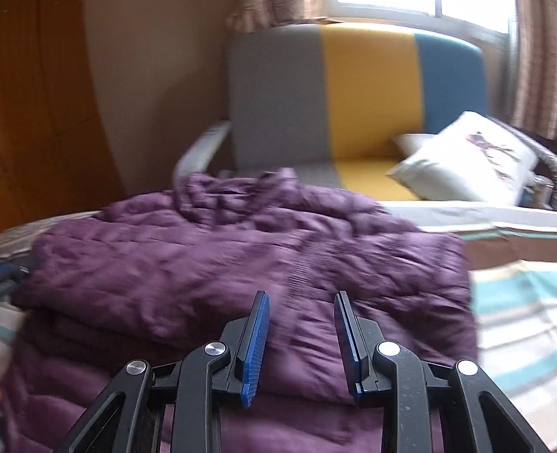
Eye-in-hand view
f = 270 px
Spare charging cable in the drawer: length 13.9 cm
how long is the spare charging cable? 13.9 cm
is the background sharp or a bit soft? A bit soft
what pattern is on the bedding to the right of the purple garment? It has wide stripes in white, light blue-green and beige.
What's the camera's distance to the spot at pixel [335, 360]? 12.9 centimeters
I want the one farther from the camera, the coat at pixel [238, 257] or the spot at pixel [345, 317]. The coat at pixel [238, 257]
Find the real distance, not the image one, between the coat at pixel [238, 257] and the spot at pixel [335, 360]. 9.1 centimeters
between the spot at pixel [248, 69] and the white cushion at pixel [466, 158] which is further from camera The spot at pixel [248, 69]
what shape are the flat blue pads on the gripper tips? Long, narrow rectangles
